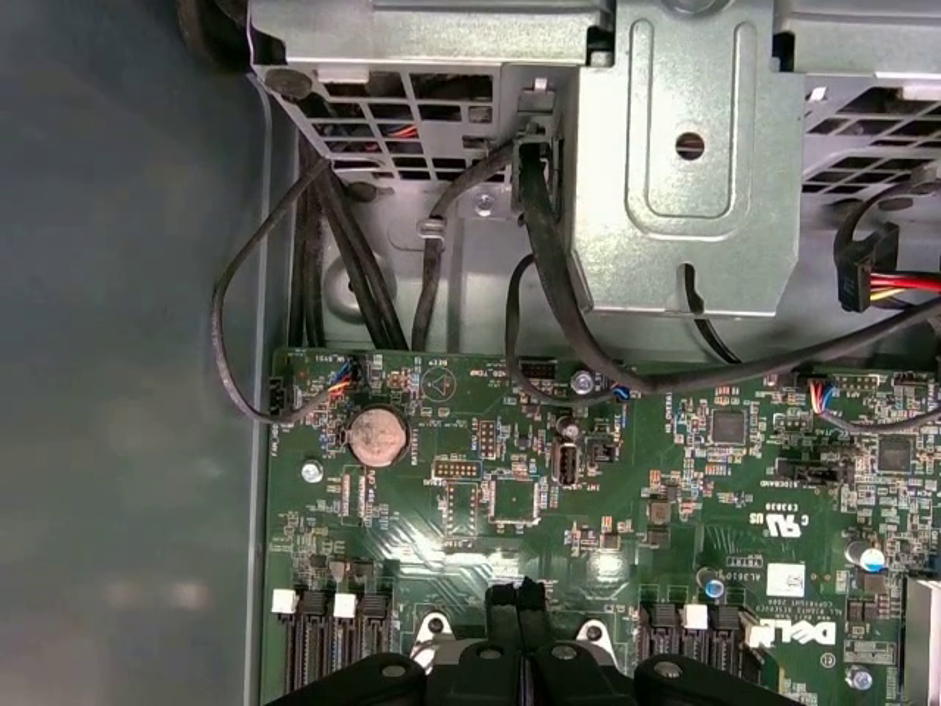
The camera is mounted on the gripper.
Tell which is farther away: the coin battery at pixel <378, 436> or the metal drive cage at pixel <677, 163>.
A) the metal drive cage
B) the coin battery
B

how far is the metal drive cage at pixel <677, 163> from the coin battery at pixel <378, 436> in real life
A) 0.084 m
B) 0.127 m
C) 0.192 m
B

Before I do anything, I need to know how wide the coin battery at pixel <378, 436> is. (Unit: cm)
2.1 cm

